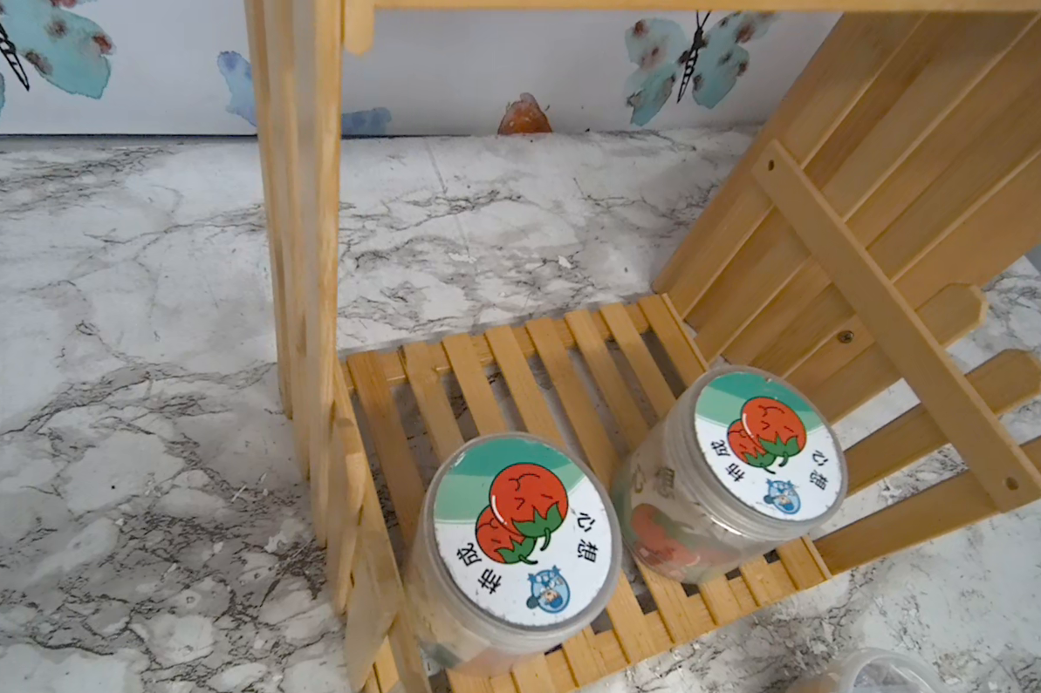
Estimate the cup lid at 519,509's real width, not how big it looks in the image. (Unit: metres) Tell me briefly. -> It's about 0.077m across.
